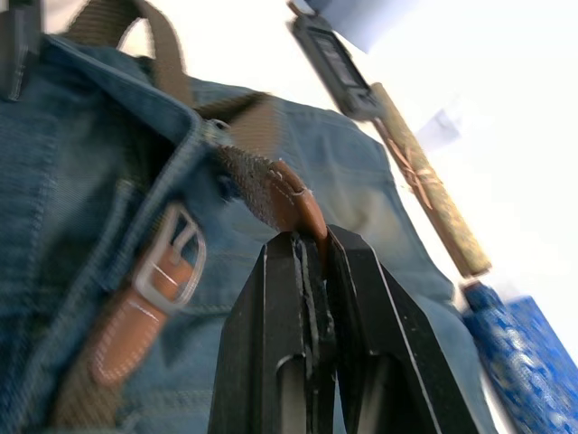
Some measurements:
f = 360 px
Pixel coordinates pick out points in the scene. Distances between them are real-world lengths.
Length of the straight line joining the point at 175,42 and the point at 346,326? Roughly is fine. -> 22 centimetres.
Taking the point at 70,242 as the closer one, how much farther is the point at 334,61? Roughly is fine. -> 40 centimetres.
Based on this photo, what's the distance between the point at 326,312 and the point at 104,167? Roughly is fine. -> 17 centimetres.
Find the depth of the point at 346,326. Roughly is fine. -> 7 centimetres.
